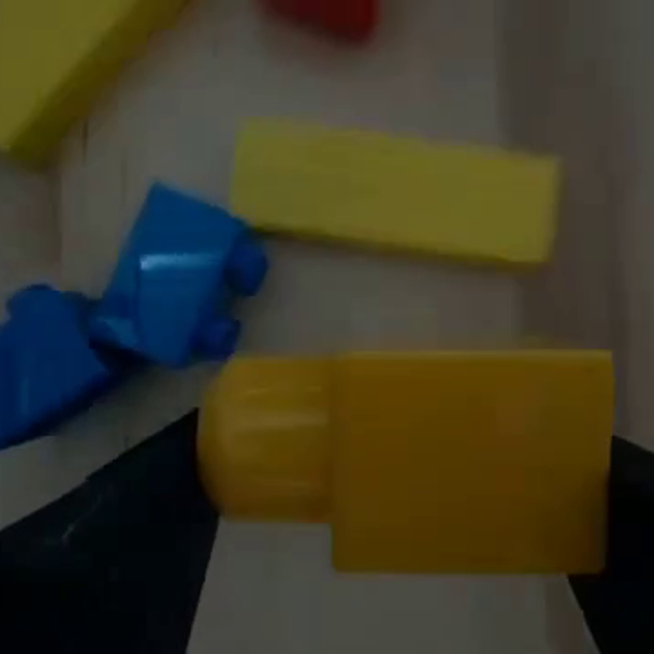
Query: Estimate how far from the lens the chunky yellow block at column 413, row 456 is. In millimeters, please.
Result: Relative to the camera, the chunky yellow block at column 413, row 456 sits at a depth of 81 millimeters.
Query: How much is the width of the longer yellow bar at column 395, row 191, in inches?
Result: In reality, the longer yellow bar at column 395, row 191 is 1.0 inches wide.
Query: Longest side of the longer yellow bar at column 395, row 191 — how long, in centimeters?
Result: The longest side of the longer yellow bar at column 395, row 191 is approximately 7.3 centimeters.
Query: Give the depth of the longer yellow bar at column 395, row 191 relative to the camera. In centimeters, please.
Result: The longer yellow bar at column 395, row 191 sits 13.3 centimeters from the camera.
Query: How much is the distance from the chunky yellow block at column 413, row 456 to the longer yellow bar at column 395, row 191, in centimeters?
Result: Taking depth into account, the chunky yellow block at column 413, row 456 and the longer yellow bar at column 395, row 191 are 7.2 centimeters apart.
